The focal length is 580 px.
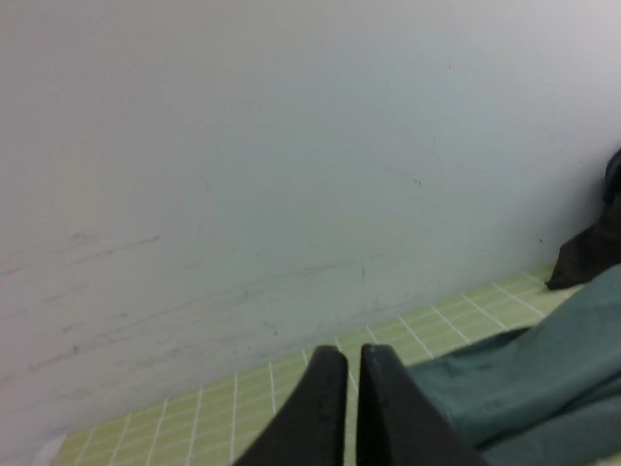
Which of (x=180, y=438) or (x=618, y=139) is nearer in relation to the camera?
(x=180, y=438)

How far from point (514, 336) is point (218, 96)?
1.405 feet

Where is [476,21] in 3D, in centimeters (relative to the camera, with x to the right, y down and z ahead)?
(20.8, -26.5, 72.9)

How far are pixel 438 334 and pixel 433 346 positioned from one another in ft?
0.106

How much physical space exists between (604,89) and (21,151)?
2.433 feet

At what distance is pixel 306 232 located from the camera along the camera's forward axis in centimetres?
75.7

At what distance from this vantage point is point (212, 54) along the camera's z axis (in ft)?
2.186

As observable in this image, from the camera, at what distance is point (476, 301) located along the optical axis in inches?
30.44

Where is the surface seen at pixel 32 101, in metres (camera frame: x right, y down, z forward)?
(-0.295, -0.140, 0.643)

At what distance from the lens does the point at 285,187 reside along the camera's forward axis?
0.735 meters

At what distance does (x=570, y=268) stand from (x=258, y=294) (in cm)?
40.4

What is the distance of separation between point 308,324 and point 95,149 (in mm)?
341

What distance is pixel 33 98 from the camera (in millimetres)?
642

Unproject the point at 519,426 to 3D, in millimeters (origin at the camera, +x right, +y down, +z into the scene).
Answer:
(168, 155, 460)

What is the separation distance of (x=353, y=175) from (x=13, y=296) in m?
0.430

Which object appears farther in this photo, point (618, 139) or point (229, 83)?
point (618, 139)

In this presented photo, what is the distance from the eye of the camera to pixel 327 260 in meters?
0.772

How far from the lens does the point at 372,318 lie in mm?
802

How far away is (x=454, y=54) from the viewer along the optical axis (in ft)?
2.412

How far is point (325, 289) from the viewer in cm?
78.1
